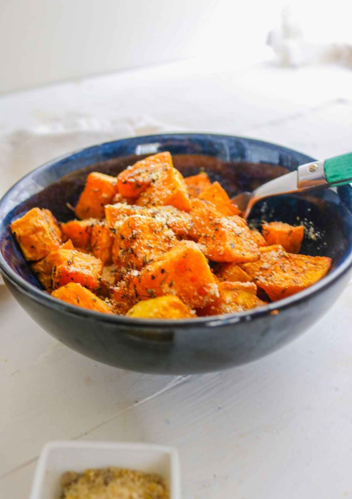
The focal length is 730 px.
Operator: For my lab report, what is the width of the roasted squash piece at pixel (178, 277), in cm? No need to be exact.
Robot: Best guess: 4 centimetres.
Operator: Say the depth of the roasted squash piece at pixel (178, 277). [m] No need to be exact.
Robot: It's roughly 0.34 metres from the lens.
